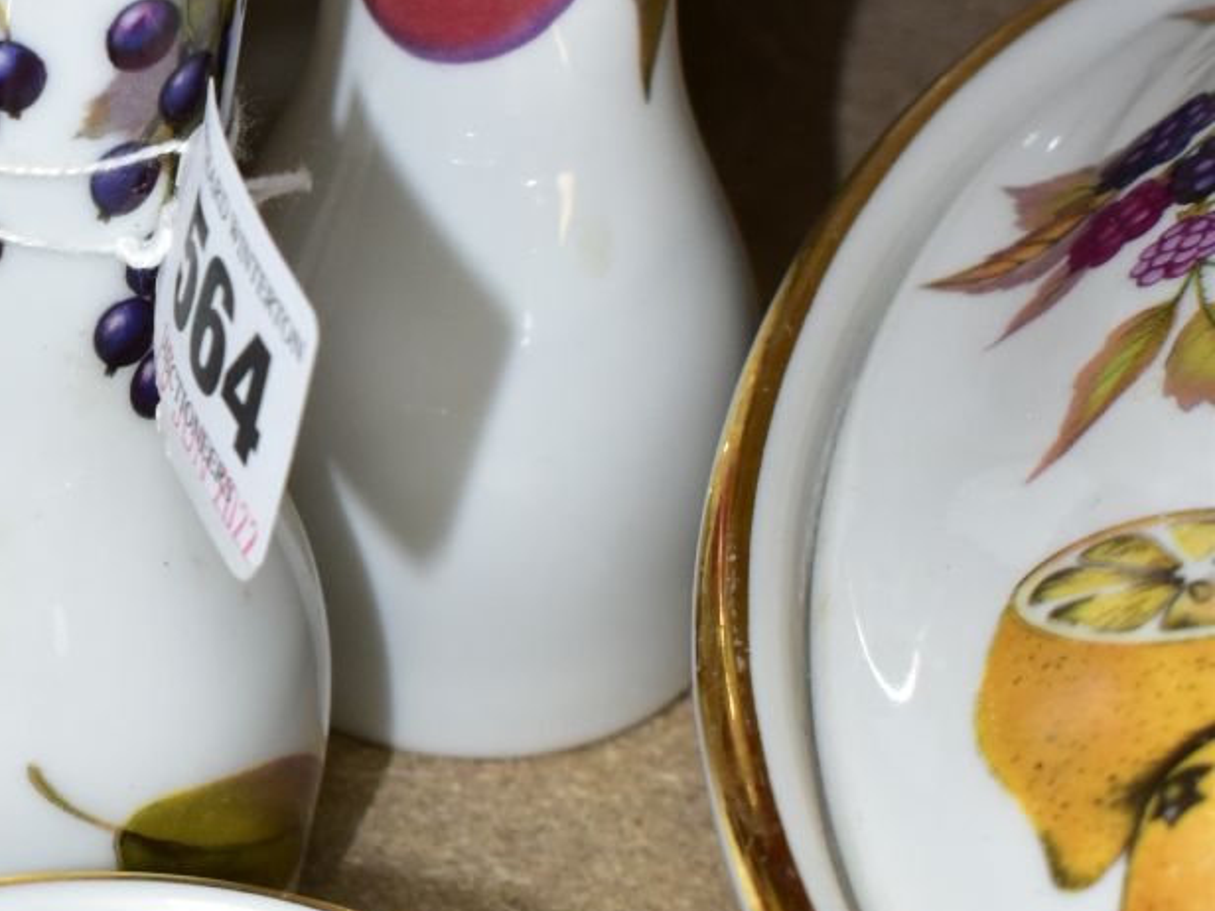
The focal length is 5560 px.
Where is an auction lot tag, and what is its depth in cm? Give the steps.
Position in the image: (229, 351)
Opposite edges: (212, 95), (243, 574)
Apparent size = √((243 - 212)² + (574 - 95)²) = 480 px
Real size ≈ 3.7 cm
Depth = focal length × real size / apparent size = 5560 × 3.7 / 480 = 42.9 cm
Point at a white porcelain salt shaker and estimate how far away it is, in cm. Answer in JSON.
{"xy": [517, 18], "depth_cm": 46.5}
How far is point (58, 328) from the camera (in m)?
0.43
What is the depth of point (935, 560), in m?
0.43
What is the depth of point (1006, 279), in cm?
44.9
